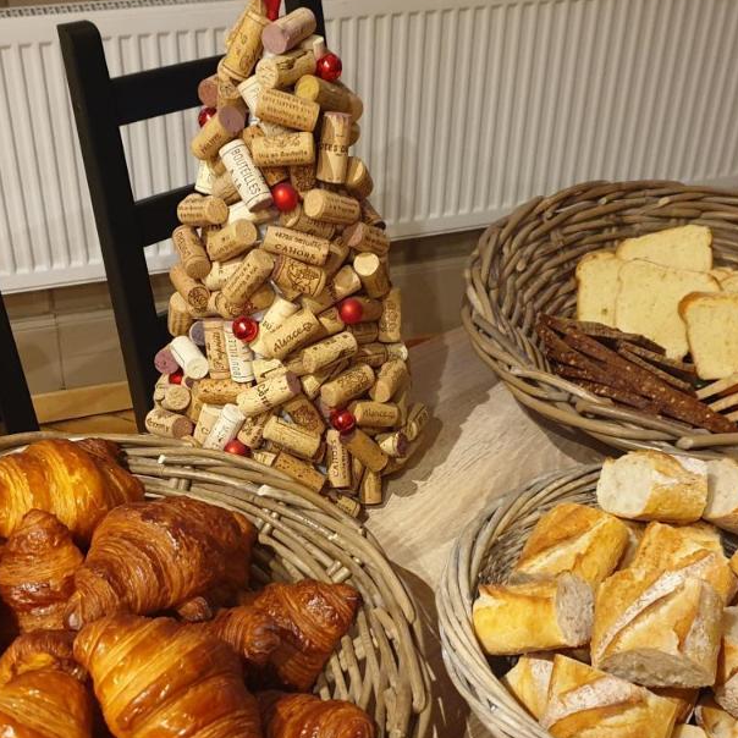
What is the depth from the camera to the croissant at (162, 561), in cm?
85.8
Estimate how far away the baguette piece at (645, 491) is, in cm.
96.4
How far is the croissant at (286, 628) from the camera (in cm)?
87.7
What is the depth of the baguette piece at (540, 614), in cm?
84.8
